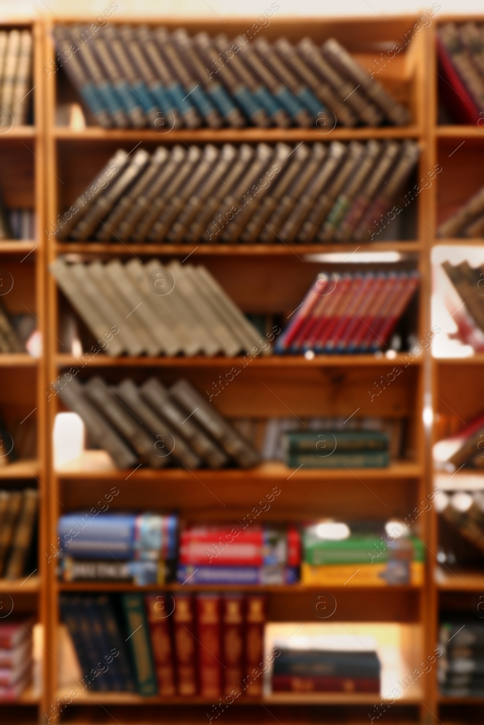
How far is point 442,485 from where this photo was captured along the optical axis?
1.74 metres

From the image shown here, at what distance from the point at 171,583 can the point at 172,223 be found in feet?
3.68

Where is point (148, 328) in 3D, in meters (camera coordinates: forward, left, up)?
(1.65, 0.29, 0.11)

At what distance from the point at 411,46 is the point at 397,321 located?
946mm

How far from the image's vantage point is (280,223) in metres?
1.65

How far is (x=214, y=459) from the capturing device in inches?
64.5

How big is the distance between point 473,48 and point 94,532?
6.19 feet

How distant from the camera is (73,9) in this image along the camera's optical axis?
195cm

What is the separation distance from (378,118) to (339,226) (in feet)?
1.20

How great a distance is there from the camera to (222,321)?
5.43 ft

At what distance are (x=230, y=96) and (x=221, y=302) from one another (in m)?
0.65

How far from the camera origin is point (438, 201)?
1.91m

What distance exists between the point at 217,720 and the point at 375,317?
1.39m

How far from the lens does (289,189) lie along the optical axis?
165 cm

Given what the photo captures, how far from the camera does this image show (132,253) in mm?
1709

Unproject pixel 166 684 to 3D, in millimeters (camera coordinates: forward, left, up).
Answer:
(1684, 239, -1014)

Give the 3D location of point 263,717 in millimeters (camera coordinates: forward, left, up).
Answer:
(1735, -70, -1153)

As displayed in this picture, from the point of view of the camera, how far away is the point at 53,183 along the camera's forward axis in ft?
5.51
